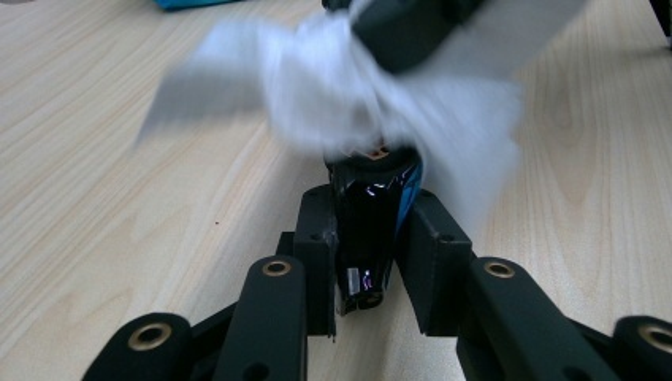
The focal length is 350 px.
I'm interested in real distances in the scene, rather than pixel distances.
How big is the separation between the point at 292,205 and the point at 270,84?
90 millimetres

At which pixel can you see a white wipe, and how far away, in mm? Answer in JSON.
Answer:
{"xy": [333, 88], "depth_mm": 75}

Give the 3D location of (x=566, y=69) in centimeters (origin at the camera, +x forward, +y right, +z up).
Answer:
(21.5, 14.5, 7.7)

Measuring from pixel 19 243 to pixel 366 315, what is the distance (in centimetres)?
15.4

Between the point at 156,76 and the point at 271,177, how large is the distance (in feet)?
0.401

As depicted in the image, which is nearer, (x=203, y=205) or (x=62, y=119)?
(x=203, y=205)

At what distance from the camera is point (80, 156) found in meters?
0.182

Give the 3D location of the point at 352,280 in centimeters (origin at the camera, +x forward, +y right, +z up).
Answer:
(8.4, 0.4, -2.2)

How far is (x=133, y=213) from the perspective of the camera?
158 millimetres

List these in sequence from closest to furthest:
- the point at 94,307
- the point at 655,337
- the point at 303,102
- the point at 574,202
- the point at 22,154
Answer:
1. the point at 655,337
2. the point at 303,102
3. the point at 94,307
4. the point at 574,202
5. the point at 22,154

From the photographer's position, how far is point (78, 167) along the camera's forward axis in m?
0.177

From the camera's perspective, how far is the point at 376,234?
0.080m

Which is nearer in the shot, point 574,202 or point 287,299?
point 287,299

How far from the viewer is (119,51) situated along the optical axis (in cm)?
24.5

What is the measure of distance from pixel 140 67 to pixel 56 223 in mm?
123

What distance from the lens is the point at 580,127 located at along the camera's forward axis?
0.183 m

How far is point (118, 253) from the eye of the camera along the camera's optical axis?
5.73 inches

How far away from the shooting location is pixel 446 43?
8.7 centimetres
